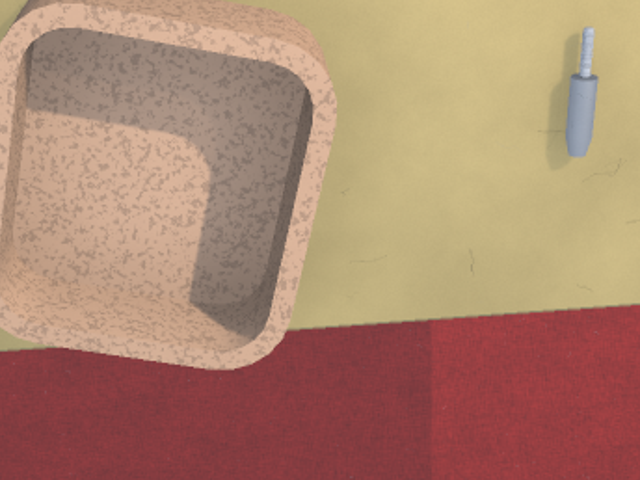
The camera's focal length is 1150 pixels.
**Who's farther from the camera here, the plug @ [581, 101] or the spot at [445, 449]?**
the spot at [445, 449]

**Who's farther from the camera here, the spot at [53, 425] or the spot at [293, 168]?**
the spot at [53, 425]

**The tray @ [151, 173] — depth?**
16.8 inches

